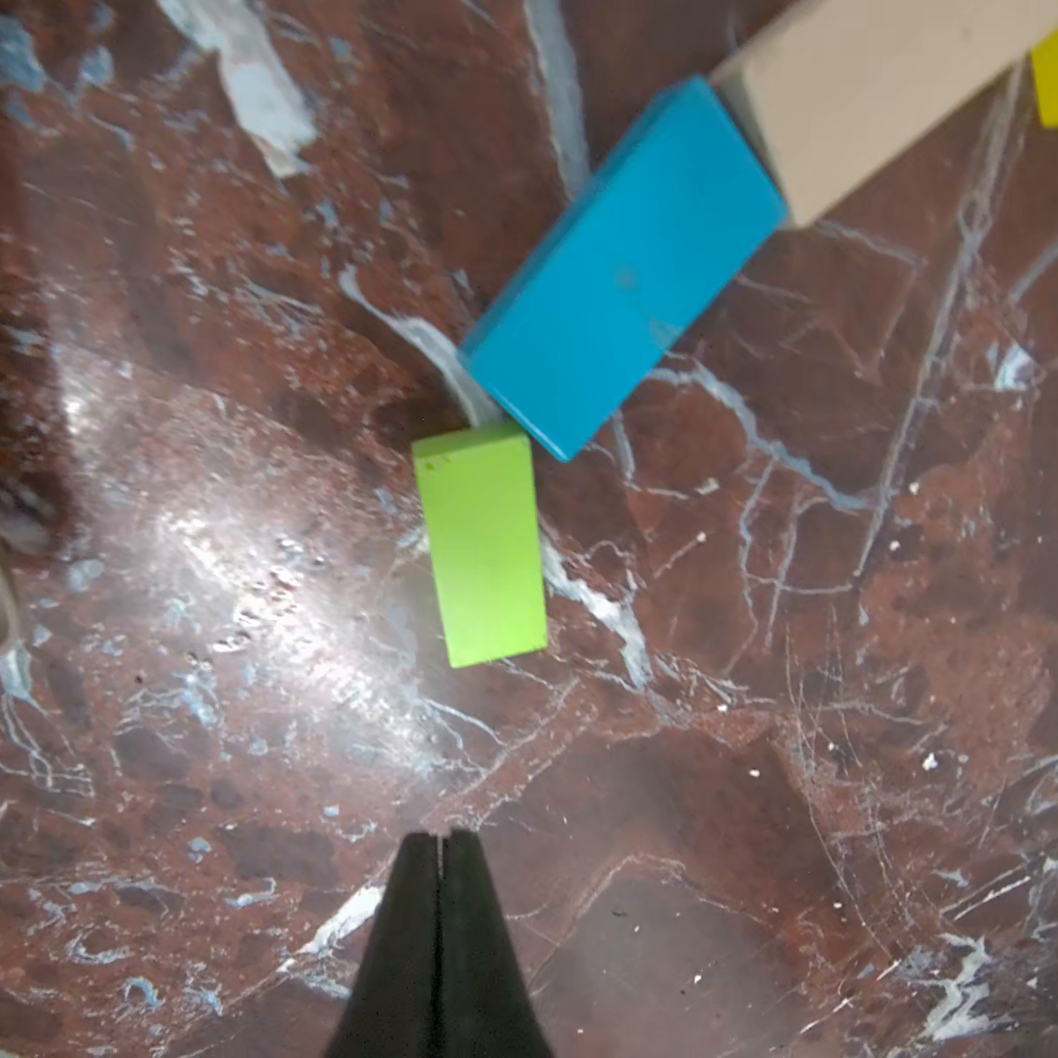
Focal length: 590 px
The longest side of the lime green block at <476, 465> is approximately 5.1 cm.
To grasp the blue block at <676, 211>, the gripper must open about 3.1 cm.
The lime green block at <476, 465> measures 2.4 cm across.
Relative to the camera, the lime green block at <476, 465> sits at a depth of 12.1 cm.
